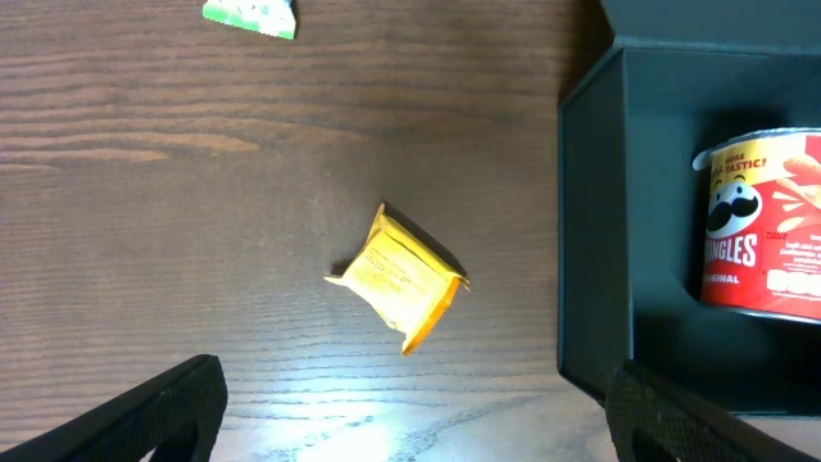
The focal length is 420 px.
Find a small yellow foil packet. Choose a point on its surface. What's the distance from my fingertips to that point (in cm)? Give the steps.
Where the fingertips would meet: pixel (409, 379), depth ≈ 9.5 cm
Small yellow foil packet: pixel (398, 275), depth ≈ 24.8 cm
Forward = object depth - fingertip depth = 24.8 - 9.5 = 15.3 cm
Right of the fingertips ≈ -0.8 cm
Down from the fingertips ≈ -0.8 cm
Total distance = √(forward² + right² + down²) = √(15.3² + (-0.8)² + (-0.8)²) = 15.3 cm
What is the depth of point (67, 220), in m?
0.273
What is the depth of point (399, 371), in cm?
27.0
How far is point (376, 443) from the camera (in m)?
0.266
